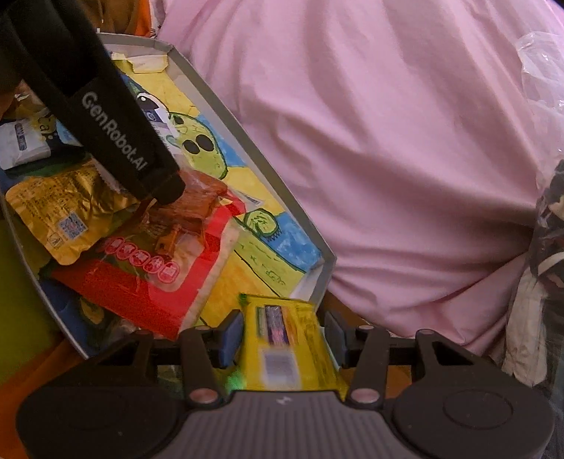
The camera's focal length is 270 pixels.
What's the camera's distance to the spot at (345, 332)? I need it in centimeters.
approximately 10.1 centimeters
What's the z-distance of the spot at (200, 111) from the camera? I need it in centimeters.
approximately 29.9 centimeters
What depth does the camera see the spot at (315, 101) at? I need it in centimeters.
approximately 28.5 centimeters
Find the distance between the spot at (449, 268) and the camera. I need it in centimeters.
approximately 31.2 centimeters
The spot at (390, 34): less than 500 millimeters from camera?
yes
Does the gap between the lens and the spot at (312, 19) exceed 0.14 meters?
yes
